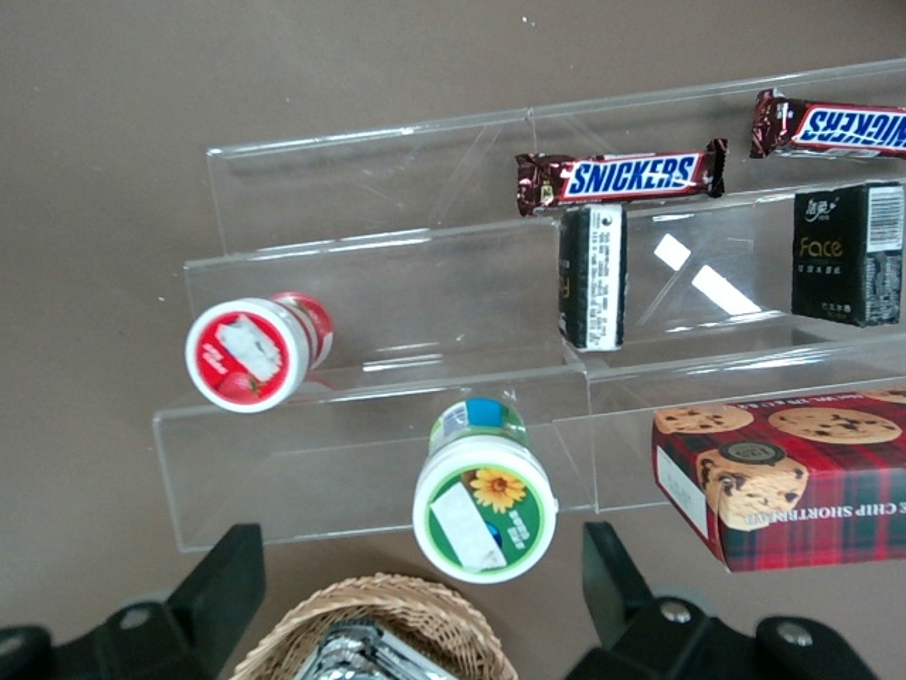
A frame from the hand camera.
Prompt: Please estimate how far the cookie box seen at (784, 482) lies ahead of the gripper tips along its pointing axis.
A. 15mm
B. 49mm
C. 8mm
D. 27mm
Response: B.

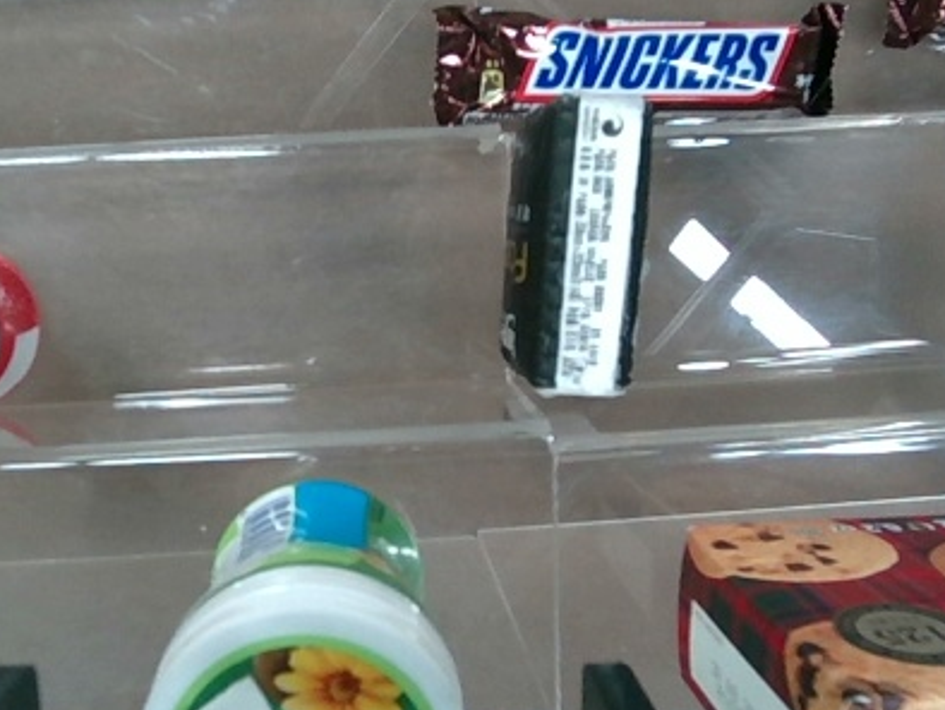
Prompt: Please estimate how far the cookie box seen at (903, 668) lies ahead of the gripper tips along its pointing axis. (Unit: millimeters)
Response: 5mm

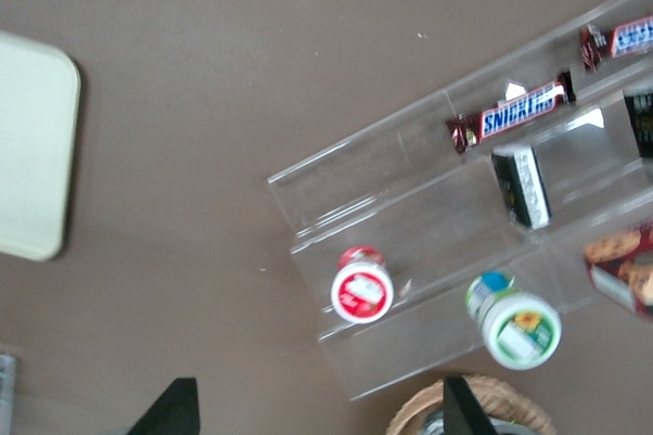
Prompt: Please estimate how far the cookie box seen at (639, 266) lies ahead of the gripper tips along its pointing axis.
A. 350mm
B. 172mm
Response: B.

